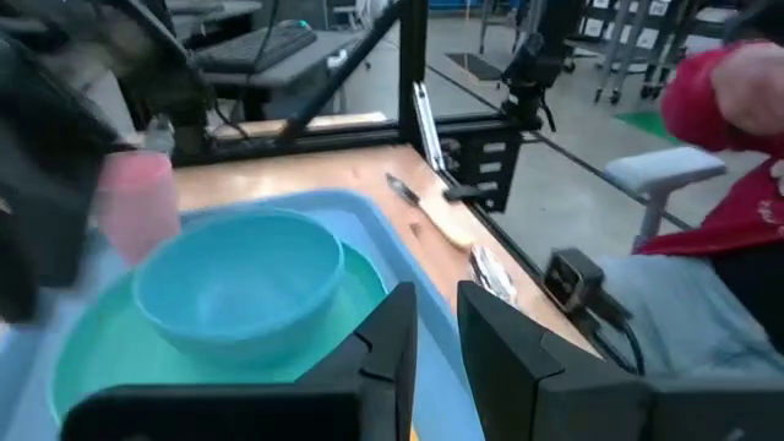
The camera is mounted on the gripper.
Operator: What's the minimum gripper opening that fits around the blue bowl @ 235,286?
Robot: 14.3 centimetres
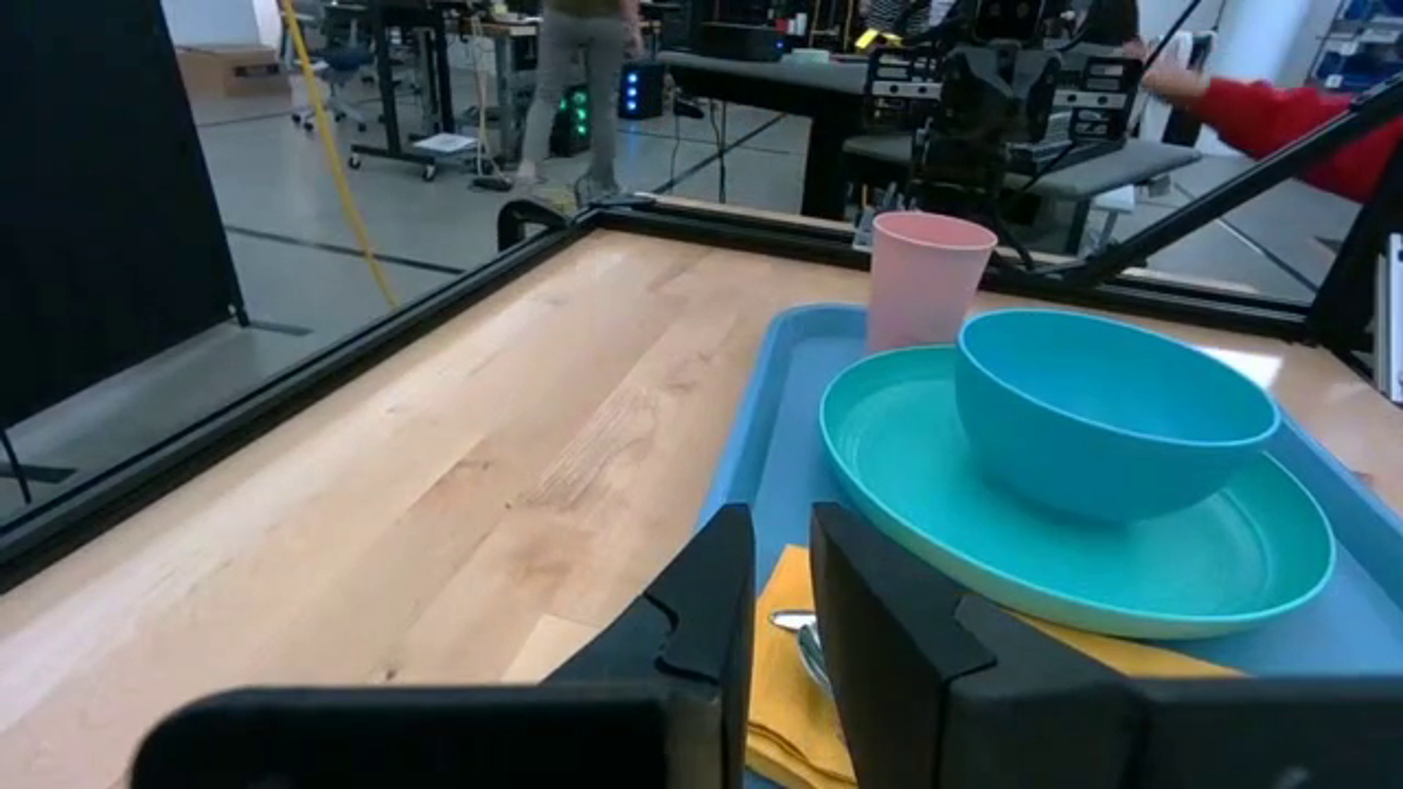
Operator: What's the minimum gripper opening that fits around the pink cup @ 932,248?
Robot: 6.7 centimetres
